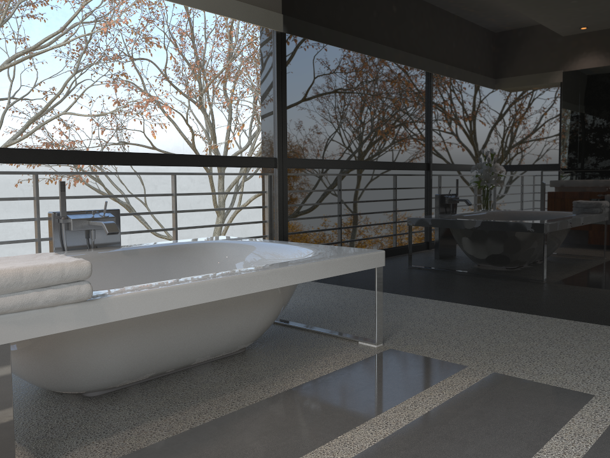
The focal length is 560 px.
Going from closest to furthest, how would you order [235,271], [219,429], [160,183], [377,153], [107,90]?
1. [219,429]
2. [235,271]
3. [377,153]
4. [107,90]
5. [160,183]

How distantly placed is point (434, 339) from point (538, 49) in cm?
192

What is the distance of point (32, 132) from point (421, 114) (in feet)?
45.2

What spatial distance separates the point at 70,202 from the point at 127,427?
3.44m

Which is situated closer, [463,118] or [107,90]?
[463,118]

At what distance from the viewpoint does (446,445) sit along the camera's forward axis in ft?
6.11

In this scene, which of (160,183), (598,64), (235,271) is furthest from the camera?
(160,183)

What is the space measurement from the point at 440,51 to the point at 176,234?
463 centimetres

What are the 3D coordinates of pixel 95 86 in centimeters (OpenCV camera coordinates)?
(-198, -135, 534)

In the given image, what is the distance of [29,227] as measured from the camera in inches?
190

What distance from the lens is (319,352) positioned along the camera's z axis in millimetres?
2880

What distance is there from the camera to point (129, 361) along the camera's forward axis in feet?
7.33

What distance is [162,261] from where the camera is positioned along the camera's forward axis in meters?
3.27

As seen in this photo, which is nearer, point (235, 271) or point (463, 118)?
point (235, 271)

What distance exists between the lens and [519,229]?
3660mm

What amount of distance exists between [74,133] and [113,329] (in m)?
3.59

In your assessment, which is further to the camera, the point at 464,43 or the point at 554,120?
the point at 464,43

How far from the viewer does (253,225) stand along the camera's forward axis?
6.86 metres

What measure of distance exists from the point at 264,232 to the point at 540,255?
595 cm

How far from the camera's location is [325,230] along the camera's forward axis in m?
4.77

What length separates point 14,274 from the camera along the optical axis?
5.19 ft

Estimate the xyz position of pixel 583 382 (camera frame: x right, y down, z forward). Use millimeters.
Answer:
(1193, 657, 2425)

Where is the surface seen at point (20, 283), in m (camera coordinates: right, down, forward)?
(-0.80, 0.15, 1.59)
